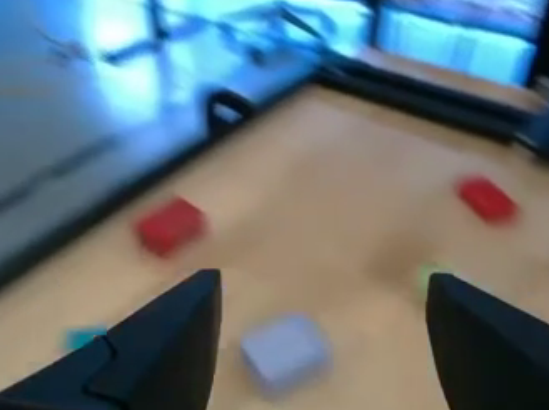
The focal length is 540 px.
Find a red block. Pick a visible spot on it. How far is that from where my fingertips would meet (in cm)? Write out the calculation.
Where the fingertips would meet: pixel (322, 294), depth ≈ 11.0 cm
Red block: pixel (172, 227), depth ≈ 51.1 cm
Ahead = object depth − fingertip depth = 51.1 − 11.0 = 40.1 cm
Right of the fingertips ≈ -10.4 cm
Down from the fingertips ≈ 0.7 cm
Total distance = √(ahead² + right² + down²) = √(40.1² + (-10.4)² + 0.7²) = 41.4 cm
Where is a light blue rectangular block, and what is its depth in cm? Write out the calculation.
Location: (284, 347)
Edges: (252, 370), (321, 333)
Apparent size = √((321 − 252)² + (370 − 333)²) = 78 px
Actual size ≈ 6.0 cm
Depth = focal length × actual size / apparent size = 540 × 6.0 / 78 = 41.5 cm
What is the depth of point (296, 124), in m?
0.715
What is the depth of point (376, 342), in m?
0.437
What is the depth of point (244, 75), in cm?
284.0
